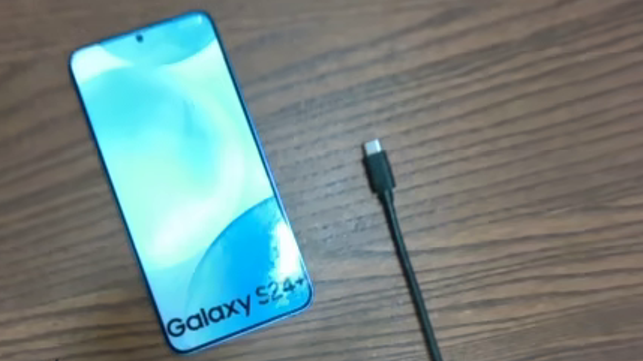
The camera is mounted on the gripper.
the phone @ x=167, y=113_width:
7.4 cm
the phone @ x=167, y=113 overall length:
15.7 cm
